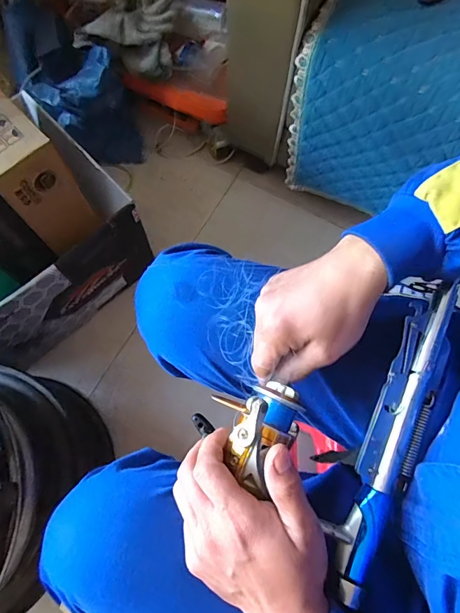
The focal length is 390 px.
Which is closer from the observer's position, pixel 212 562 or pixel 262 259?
pixel 212 562

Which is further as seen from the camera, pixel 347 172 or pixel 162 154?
pixel 162 154

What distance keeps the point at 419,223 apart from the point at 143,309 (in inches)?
9.97

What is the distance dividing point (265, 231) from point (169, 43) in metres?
0.449

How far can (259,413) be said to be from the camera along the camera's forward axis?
0.277m

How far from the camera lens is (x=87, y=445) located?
71.0cm

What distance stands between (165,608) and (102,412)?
1.797ft

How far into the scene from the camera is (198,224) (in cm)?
97.4

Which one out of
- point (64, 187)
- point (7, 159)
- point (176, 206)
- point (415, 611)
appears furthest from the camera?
point (176, 206)

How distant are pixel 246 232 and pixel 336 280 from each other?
71.0cm

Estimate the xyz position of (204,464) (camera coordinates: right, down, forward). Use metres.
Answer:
(-0.018, 0.107, 0.265)

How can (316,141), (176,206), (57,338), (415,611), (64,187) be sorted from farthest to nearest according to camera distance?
(176,206), (57,338), (316,141), (64,187), (415,611)

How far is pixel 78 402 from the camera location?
2.528ft

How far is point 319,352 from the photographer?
0.299m

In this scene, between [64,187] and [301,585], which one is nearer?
[301,585]

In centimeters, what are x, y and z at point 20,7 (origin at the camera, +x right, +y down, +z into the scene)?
(-42.3, -60.3, 78.3)

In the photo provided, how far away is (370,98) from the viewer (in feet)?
1.987

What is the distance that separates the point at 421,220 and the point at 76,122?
2.617 ft

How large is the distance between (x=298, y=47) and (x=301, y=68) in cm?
2.9

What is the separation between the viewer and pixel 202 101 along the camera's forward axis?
852 mm

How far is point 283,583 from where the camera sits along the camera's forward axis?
0.797ft

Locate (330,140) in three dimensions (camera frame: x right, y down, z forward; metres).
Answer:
(0.177, -0.295, 0.711)

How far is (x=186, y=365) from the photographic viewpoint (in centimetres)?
39.5
